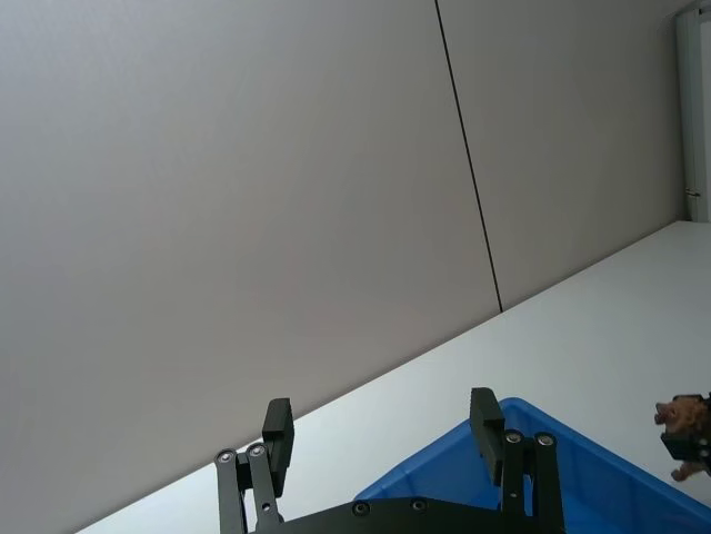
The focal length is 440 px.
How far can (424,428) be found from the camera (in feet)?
1.61

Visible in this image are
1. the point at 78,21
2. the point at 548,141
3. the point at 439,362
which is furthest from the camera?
the point at 548,141

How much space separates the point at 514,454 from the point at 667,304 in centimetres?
56.0

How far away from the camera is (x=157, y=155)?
46.8cm

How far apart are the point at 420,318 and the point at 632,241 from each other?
439 millimetres

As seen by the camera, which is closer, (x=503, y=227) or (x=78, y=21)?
(x=78, y=21)

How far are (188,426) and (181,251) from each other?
0.21 metres

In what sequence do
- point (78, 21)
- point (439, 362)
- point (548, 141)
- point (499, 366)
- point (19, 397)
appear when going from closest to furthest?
point (78, 21)
point (19, 397)
point (499, 366)
point (439, 362)
point (548, 141)

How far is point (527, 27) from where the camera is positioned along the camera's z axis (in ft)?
2.02

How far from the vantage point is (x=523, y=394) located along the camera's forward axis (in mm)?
498

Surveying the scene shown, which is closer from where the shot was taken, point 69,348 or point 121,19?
point 121,19

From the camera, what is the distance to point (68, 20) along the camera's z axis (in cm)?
41.9

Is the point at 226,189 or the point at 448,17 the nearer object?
the point at 226,189

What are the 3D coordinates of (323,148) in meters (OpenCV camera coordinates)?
(-0.041, -0.137, 0.538)

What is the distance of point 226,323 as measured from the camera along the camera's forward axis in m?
0.53

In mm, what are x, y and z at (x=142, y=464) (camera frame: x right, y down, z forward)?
(-254, 241, 514)

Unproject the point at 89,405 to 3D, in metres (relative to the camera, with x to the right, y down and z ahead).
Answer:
(-0.297, 0.161, 0.481)

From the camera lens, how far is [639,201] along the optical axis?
0.76 metres

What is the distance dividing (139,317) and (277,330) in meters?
0.16

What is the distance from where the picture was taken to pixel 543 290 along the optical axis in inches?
28.37

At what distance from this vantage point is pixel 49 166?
1.416 feet

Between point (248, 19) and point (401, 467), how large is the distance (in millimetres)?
479

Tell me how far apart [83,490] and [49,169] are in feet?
1.17
